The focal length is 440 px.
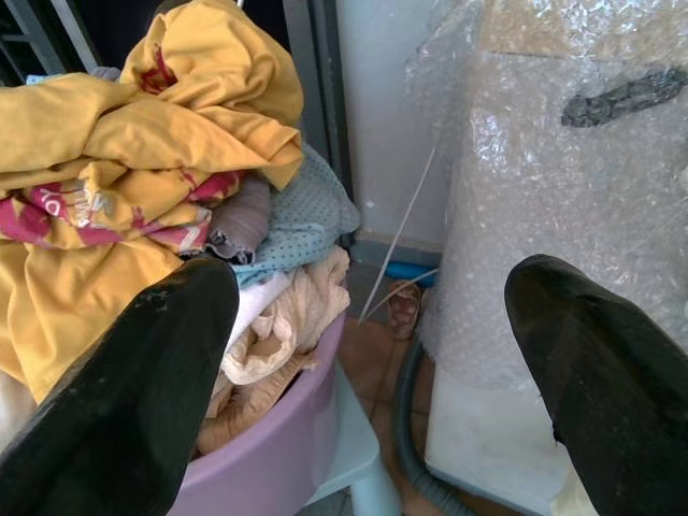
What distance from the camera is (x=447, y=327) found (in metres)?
0.403

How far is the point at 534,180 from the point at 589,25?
8.8 cm

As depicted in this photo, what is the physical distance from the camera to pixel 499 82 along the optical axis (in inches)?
10.21

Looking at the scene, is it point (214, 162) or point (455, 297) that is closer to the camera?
point (214, 162)

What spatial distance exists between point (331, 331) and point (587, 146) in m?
0.224

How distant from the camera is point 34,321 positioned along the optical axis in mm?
267

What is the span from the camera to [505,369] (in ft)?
1.253

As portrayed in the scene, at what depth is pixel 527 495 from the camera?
69.1 cm

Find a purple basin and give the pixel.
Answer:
(270, 463)

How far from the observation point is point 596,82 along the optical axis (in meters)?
0.233

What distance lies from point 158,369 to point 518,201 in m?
0.272

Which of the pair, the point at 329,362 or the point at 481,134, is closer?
the point at 481,134

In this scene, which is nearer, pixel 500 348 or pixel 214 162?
pixel 214 162

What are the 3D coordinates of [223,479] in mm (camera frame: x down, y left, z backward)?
(155, 88, -304)

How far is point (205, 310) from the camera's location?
0.084 m

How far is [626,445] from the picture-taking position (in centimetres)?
6.3

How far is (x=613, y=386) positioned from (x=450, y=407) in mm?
550

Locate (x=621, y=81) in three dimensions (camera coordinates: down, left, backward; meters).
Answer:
(-0.094, -0.145, -0.229)
